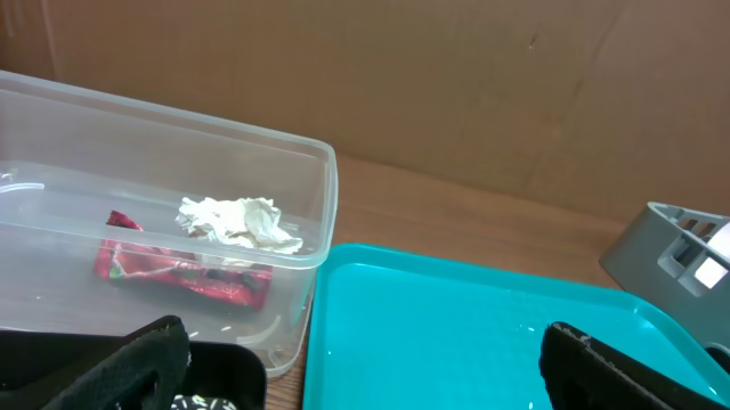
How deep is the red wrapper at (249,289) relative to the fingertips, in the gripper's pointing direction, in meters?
Close to 0.117 meters.
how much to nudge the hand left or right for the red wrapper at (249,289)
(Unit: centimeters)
My estimate is 7.4 centimeters to the left.
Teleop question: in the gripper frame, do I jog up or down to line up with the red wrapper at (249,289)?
Go down.
